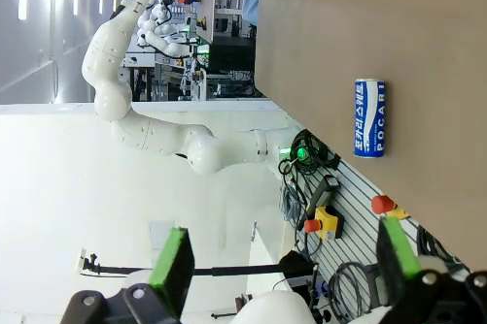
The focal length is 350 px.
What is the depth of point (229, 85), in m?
3.574
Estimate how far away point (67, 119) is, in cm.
178.8
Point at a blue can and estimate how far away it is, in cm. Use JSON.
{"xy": [368, 89], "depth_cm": 56.4}
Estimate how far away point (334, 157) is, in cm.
99.2
